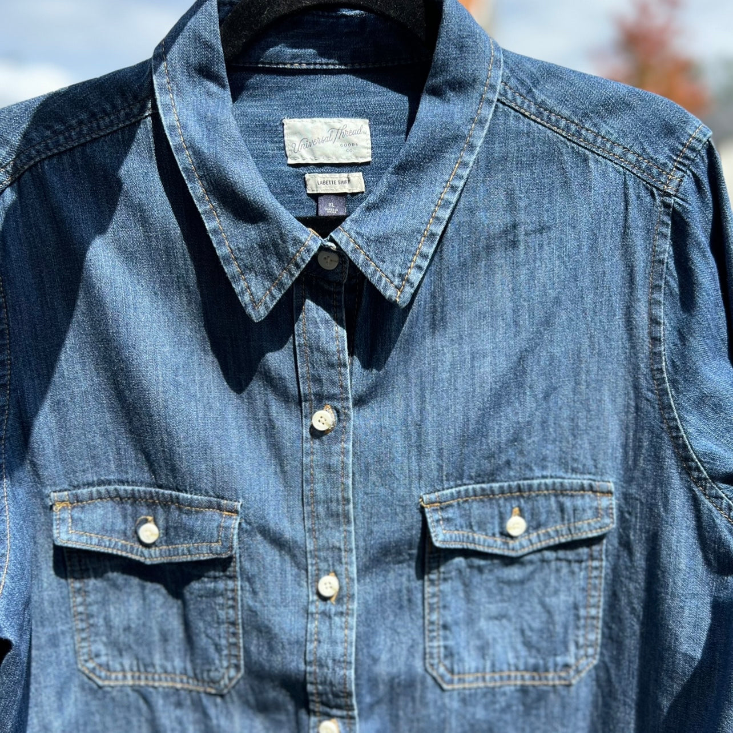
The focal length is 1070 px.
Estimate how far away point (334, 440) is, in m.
0.615
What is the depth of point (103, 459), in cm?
62.8
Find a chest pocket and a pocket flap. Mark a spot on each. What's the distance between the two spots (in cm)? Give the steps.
Chest pocket: at (515, 581), depth ~ 64.0 cm
Pocket flap: at (138, 510), depth ~ 63.0 cm
Offset across the image ~ 22.8 cm
Depth offset = 64.0 - 63.0 = 1.0 cm
Total distance = sqrt(offset across the image**2 + depth offset**2) = sqrt(22.8**2 + 1.0**2) = 22.8 cm
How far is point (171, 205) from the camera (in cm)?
60.6
